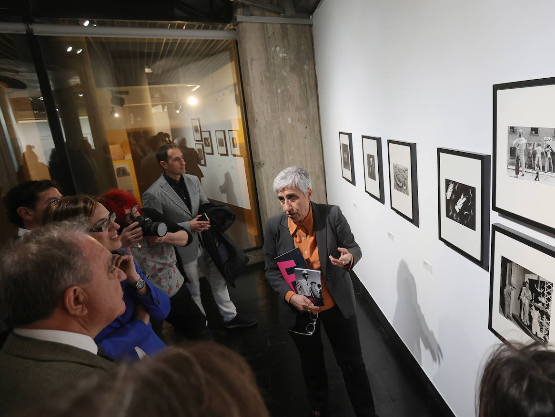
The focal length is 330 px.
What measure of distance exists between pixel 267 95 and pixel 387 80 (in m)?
2.40

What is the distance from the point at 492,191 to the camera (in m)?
1.45

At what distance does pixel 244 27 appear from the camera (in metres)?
4.34

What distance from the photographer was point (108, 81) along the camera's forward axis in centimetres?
445

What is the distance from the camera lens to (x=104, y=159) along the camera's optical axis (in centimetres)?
458

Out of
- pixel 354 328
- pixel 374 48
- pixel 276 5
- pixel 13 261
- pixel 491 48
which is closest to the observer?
pixel 13 261

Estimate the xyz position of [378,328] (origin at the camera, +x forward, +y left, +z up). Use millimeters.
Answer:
(3333, -1020, -1213)

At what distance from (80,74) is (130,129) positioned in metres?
0.84

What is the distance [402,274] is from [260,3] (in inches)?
146

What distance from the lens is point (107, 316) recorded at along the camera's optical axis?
1.21 m

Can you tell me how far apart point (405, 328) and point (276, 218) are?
5.14ft

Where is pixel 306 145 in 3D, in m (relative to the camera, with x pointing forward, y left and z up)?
(4.91, -0.43, 0.93)

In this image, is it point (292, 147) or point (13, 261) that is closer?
point (13, 261)

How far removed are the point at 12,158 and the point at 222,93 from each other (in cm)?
275

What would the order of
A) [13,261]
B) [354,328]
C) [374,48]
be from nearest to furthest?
[13,261], [354,328], [374,48]

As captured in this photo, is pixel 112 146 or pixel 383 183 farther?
pixel 112 146

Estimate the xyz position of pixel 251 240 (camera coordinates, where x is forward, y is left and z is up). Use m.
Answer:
(5.41, 0.42, -0.52)

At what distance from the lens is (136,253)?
8.10 ft

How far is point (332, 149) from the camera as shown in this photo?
4471 millimetres

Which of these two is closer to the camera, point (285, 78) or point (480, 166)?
point (480, 166)

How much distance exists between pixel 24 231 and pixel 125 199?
0.67 metres

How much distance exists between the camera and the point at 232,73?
4860mm

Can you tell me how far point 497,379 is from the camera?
635 millimetres
